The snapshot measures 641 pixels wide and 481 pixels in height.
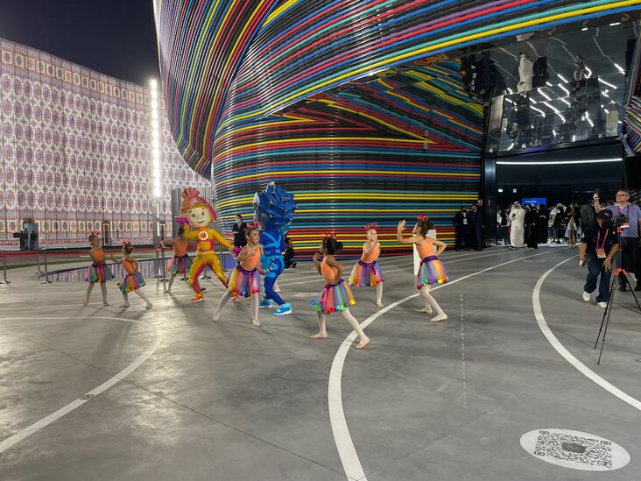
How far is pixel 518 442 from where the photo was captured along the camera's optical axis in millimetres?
3259

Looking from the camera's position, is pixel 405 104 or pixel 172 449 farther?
pixel 405 104

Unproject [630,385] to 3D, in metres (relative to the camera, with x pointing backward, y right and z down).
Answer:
(-4.43, 2.83, 1.32)

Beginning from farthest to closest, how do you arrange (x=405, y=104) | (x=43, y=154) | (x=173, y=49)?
(x=43, y=154) > (x=173, y=49) > (x=405, y=104)

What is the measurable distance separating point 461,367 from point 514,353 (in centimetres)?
92

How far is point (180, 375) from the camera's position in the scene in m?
4.92

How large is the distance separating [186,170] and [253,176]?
2045 cm

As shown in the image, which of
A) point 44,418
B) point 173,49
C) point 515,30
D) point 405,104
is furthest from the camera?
point 173,49

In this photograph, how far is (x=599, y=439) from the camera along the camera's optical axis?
3308 millimetres

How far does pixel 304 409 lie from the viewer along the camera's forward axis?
3909 millimetres

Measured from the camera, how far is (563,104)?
18.9 meters

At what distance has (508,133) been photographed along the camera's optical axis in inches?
905

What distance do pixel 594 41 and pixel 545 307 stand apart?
7.54 m

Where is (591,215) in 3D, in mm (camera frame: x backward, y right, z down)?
(-10119, 5623, -523)

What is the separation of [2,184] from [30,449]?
3030 centimetres

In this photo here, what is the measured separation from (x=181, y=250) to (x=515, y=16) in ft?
29.0

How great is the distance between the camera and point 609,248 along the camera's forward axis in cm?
820

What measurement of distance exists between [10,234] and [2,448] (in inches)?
1185

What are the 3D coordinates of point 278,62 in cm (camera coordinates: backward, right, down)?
(-1537, -134, -560)

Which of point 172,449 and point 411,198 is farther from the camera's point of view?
point 411,198

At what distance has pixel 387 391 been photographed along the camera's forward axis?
4.33 meters

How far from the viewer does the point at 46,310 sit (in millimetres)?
9489

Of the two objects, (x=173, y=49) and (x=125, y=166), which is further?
(x=125, y=166)
